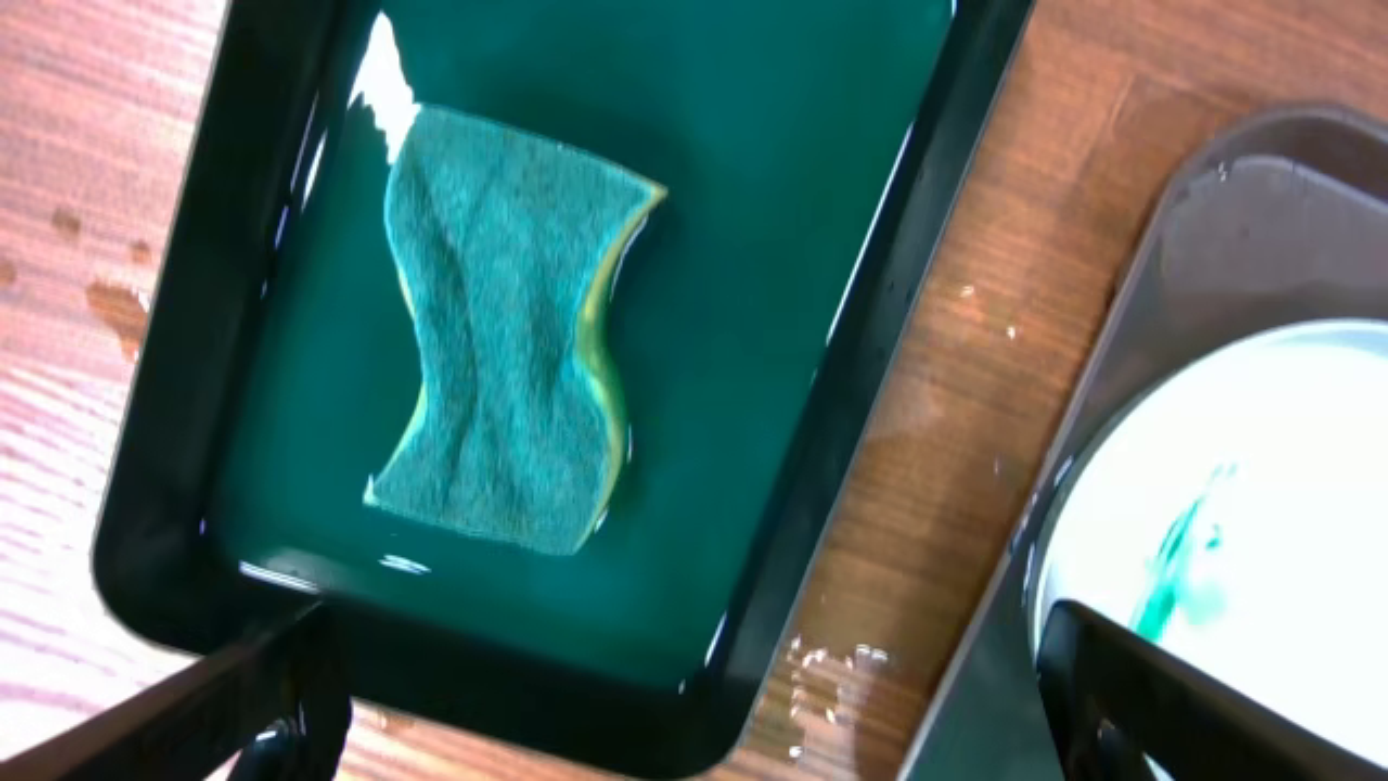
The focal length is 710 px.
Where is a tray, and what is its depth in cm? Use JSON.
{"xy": [634, 712], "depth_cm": 23.3}
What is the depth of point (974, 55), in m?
0.20
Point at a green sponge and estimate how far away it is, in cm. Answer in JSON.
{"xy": [517, 215], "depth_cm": 18.6}
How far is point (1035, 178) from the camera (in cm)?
22.8
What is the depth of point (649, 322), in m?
0.23
